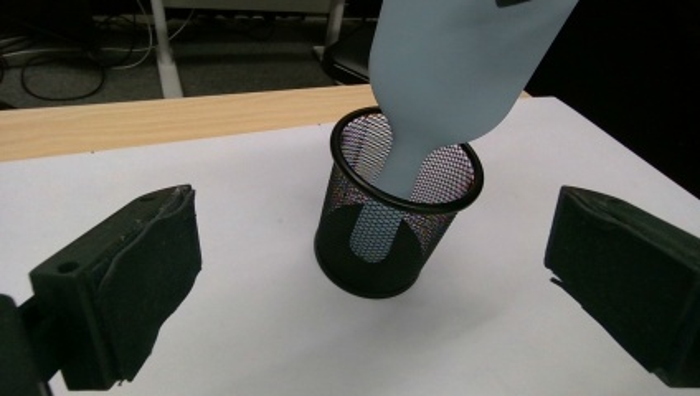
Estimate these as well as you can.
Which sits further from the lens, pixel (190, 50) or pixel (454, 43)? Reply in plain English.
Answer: I'd go with pixel (190, 50).
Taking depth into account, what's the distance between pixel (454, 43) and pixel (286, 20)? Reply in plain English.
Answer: That's roughly 2189 mm.
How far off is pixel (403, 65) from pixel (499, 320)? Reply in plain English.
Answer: I'd say 194 mm.
